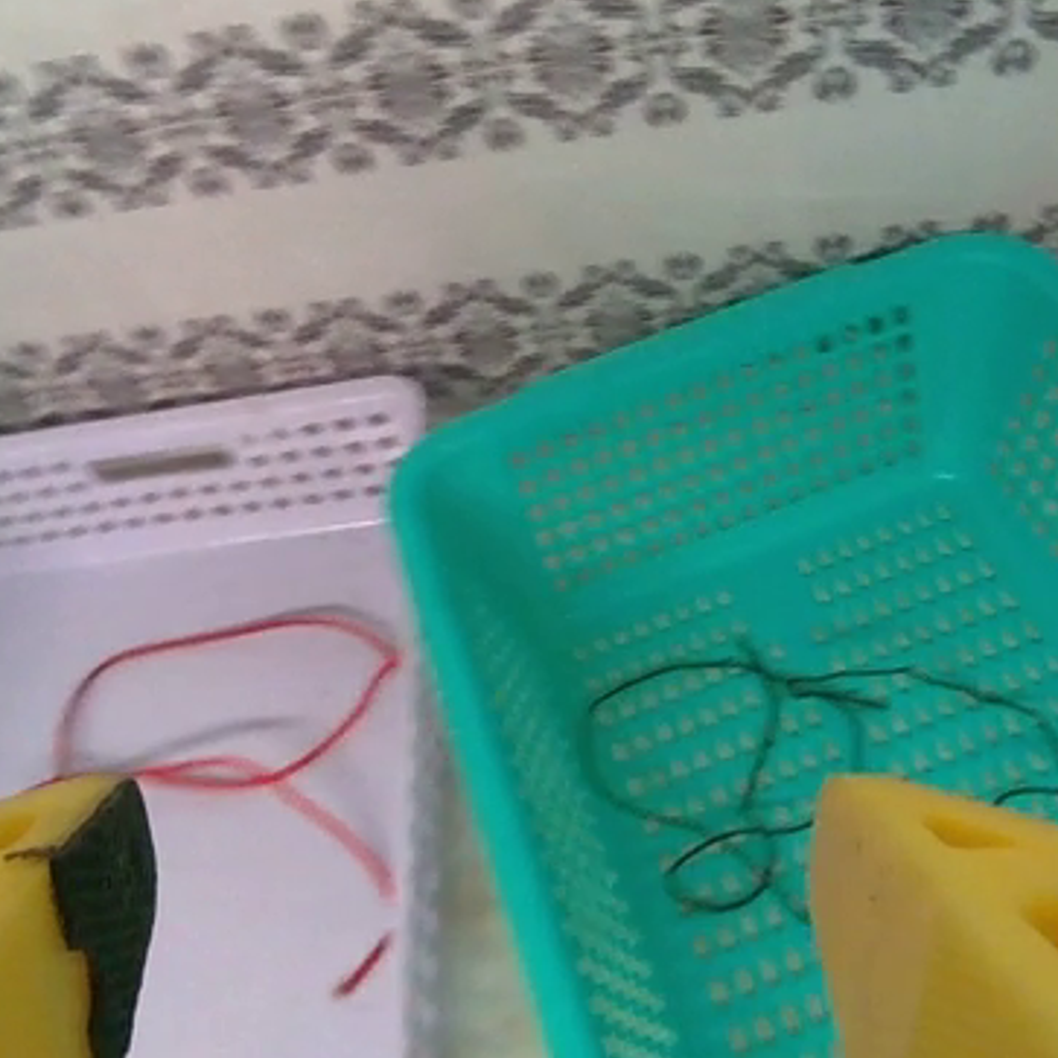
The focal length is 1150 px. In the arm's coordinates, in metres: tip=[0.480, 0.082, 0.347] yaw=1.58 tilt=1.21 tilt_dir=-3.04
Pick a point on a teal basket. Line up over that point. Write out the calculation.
Teal basket: pixel (916, 461)
Spot straight below the gripper: below the image
Offset right in the image ≈ 0.118 m
Offset up in the image ≈ 0.272 m
Image right, in the arm's axes = (cos(yaw), sin(yaw)) = (cos(1.58), sin(1.58)) = (-0.009, 1.000)
Image up, in the arm's axes = (-sin(yaw), cos(yaw)) = (-1.000, -0.009)
Move = offset right × image right + offset up × image up = 0.118 × (-0.009, 1.000) + 0.272 × (-1.000, -0.009) = (-0.273, 0.116) m
Target = tip + move = (0.480, 0.082) + (-0.273, 0.116) = (0.207, 0.198) m
Length of the move = √((-0.273)² + 0.116²) = 0.297 m
Lined up before moving (within 0.02 m)? 0.297 ≥ 0.02, so no
